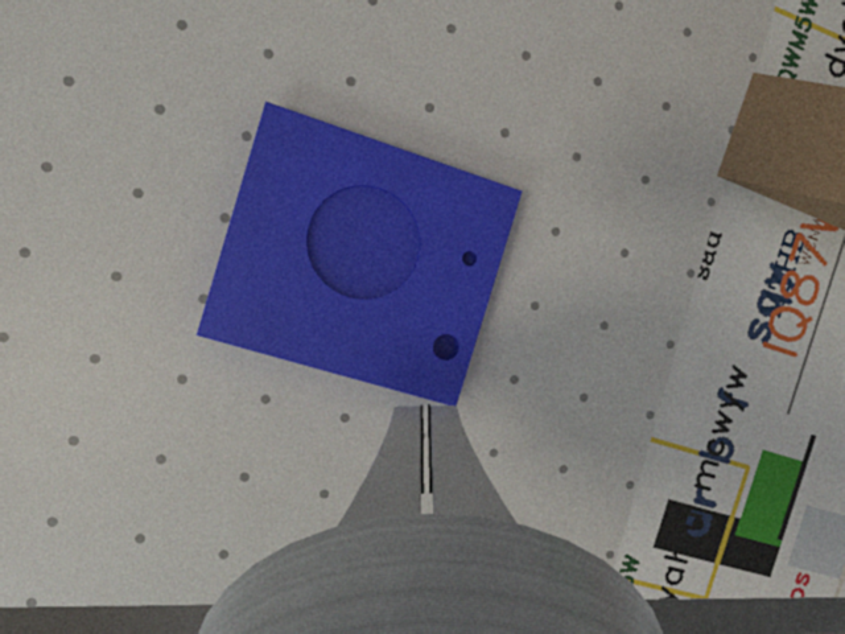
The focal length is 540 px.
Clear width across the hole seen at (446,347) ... 0.4 inches
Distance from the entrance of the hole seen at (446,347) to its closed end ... 0.3 inches
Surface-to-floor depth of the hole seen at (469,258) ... 0.2 inches
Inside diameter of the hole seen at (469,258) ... 0.2 inches
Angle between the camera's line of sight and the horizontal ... 81°
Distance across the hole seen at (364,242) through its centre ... 1.6 inches
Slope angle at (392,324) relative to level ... 0°
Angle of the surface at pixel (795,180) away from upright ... 63°
